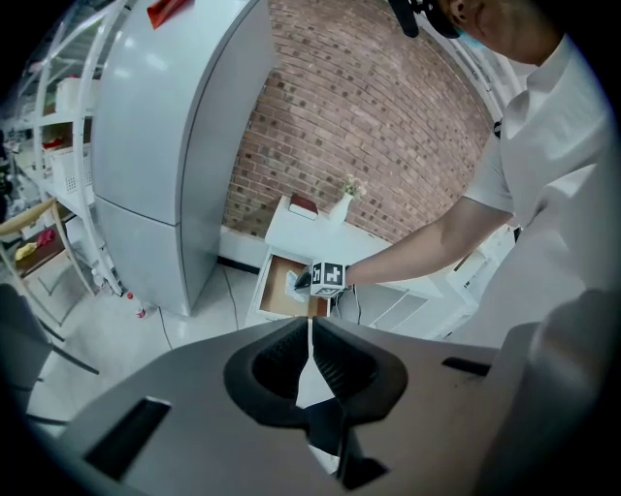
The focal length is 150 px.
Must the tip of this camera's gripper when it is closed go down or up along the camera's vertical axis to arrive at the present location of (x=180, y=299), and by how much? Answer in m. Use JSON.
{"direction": "down", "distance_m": 0.264}

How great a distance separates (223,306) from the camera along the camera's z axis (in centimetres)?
101.0

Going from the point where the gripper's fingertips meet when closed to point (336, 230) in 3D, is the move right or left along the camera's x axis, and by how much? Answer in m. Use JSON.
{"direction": "right", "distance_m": 0.148}

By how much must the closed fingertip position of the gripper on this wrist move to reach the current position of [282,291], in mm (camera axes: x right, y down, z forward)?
(-159, 172, 601)

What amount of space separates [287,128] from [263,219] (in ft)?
2.377

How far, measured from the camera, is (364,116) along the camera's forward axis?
2.714 feet

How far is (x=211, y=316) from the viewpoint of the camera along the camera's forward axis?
898mm

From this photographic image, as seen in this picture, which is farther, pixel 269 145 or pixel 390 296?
pixel 390 296

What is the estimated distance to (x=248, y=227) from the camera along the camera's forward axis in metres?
1.218

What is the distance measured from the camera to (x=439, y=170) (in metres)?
1.075

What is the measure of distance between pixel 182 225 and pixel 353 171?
1.142 meters

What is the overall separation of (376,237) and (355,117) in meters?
1.047

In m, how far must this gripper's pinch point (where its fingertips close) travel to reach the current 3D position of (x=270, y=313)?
0.482

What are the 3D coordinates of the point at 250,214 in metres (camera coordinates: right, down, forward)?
(-0.518, -0.266, 1.156)

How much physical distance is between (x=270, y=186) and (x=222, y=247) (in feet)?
2.372

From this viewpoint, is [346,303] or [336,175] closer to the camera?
[336,175]

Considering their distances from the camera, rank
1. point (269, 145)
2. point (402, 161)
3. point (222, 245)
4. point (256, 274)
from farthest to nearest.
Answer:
point (256, 274) > point (222, 245) > point (402, 161) > point (269, 145)

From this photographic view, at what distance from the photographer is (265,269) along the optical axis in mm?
611

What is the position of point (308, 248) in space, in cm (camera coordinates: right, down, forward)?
(-2.1, 0.9, 62.1)

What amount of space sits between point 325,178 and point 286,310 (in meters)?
0.948

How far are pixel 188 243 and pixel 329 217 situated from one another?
2.938ft

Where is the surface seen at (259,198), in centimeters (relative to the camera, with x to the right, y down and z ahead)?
(-42.2, -38.2, 109.1)

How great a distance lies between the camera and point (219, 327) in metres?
0.865

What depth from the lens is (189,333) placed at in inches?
28.31

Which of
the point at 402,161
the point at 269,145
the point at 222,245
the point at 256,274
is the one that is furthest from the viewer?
the point at 256,274

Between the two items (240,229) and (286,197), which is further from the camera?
(240,229)

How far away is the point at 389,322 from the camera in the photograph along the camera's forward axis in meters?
1.295
